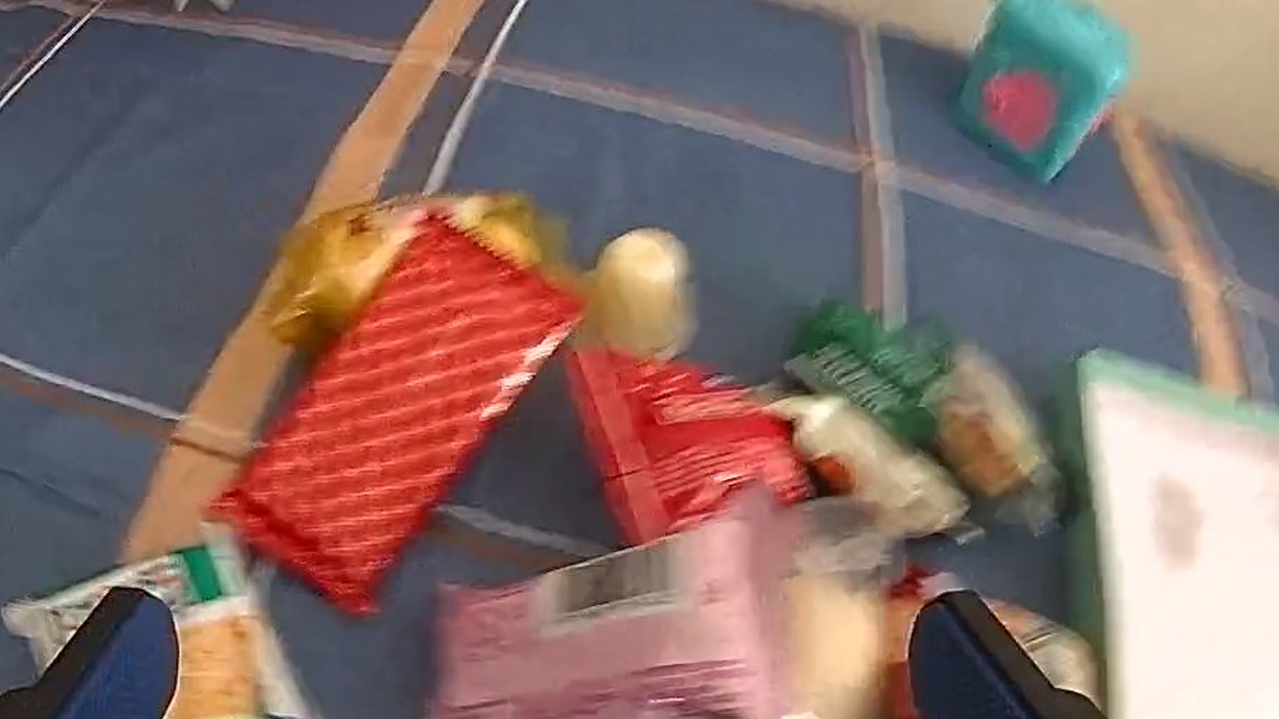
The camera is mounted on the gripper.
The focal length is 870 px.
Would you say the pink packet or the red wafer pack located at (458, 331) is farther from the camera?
That would be the red wafer pack.
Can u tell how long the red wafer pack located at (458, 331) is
My estimate is 11.6 centimeters.
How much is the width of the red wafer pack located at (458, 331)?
Roughly 5.6 centimeters.
